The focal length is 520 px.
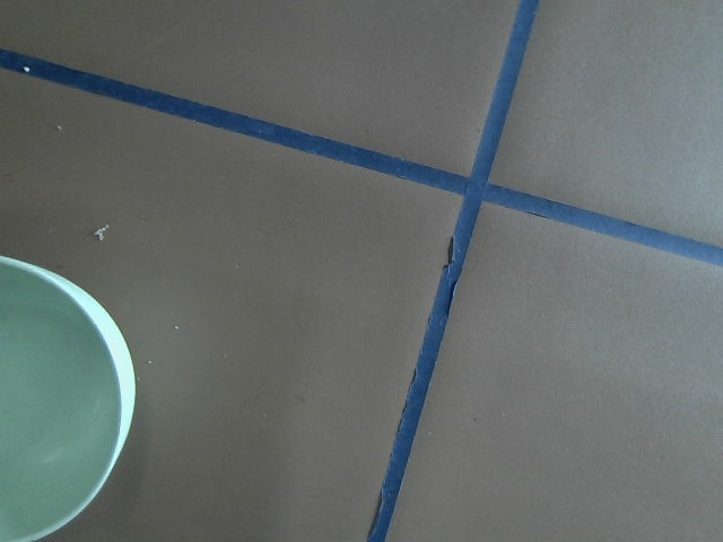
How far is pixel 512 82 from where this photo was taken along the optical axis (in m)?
0.283

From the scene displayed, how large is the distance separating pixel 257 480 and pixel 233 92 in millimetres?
215

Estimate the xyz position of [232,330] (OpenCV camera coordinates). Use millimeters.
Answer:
(-72, 34, 289)

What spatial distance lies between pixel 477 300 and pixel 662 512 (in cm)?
16.4

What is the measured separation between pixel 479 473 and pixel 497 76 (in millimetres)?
221

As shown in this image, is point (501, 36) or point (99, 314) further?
point (501, 36)

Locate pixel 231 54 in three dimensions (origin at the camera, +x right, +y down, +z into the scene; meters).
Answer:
(-0.071, -0.115, 0.280)

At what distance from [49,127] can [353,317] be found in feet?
0.636

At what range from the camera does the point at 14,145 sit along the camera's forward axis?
0.281 meters

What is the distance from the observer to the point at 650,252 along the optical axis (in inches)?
11.40

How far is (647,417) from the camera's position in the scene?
295mm

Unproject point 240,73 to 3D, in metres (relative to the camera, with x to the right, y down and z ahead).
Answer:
(-0.066, -0.105, 0.281)

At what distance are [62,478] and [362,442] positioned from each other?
0.508ft

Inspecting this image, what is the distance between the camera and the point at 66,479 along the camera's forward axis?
0.262 m

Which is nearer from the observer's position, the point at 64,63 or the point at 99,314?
the point at 99,314

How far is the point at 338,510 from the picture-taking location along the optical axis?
0.971 ft

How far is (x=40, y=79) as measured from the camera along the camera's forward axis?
0.916 feet

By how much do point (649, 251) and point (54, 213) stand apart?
32.7 centimetres

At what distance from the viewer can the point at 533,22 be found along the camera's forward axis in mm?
281

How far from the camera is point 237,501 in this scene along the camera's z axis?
295 mm
